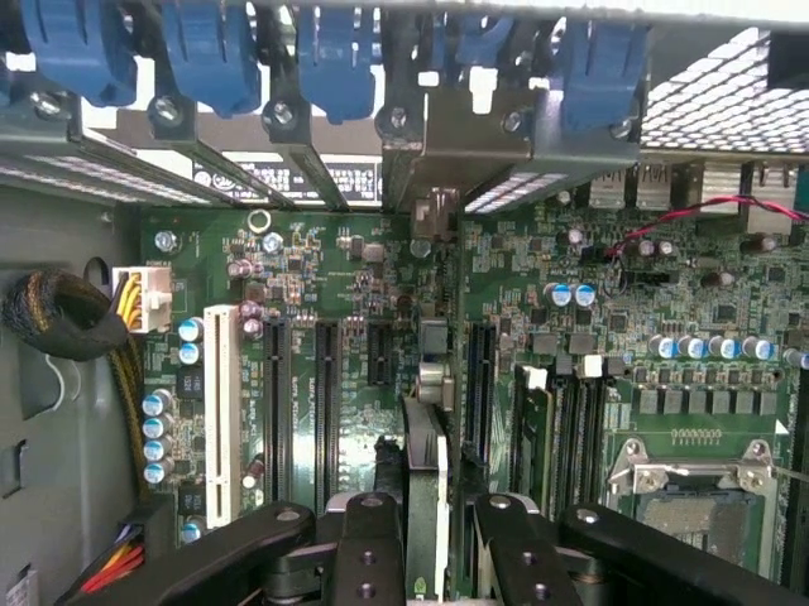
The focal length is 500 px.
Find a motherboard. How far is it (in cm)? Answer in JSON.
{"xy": [627, 379], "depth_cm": 20.8}
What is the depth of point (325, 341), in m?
0.199
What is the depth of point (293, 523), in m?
0.097
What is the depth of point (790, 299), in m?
0.208
